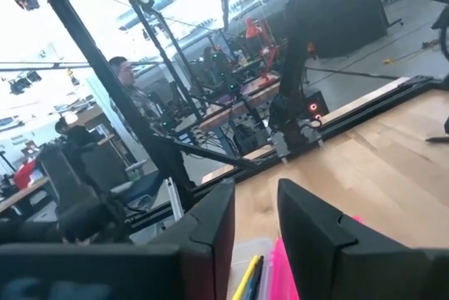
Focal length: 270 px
Give a pixel on the yellow pencil, and its distance along the optical axis in cm.
244,279, 41.2 cm
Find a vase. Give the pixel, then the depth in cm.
No vase in view, so I can't say.
